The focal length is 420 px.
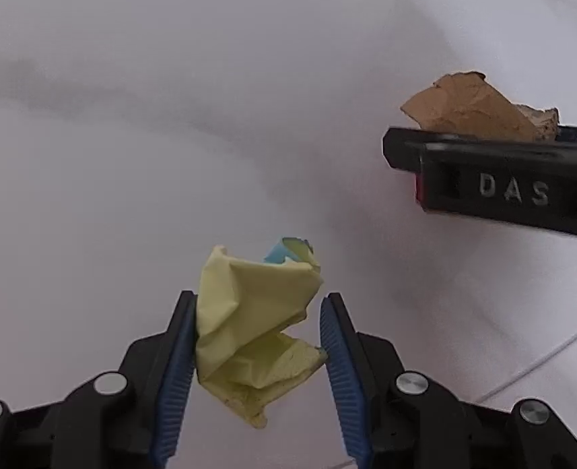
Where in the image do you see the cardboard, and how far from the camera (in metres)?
(468, 106), 0.165 metres

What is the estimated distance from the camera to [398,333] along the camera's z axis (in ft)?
0.646

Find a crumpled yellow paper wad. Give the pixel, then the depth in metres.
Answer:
[249, 322], 0.111 metres

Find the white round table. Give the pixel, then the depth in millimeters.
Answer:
[63, 174], 179 millimeters

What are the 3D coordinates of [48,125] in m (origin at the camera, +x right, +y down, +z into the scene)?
(-0.123, -0.055, 0.183)

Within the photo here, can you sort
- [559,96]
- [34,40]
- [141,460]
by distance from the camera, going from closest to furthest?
[141,460] → [34,40] → [559,96]

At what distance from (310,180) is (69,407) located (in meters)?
0.163

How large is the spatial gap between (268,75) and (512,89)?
0.633ft

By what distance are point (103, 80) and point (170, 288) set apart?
0.389 feet

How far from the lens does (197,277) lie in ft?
0.596

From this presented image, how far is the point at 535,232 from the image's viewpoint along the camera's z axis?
9.36 inches

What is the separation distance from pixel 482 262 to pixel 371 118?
105mm

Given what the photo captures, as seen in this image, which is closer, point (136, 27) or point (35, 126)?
point (35, 126)

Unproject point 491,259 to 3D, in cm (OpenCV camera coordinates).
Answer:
(11.9, 1.6, 22.3)

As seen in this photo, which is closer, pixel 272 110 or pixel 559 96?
pixel 272 110

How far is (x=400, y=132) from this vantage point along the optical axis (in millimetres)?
176

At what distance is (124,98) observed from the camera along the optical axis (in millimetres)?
198

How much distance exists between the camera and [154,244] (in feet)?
0.594

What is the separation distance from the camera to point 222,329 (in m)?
0.109

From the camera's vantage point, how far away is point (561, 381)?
21.4 cm
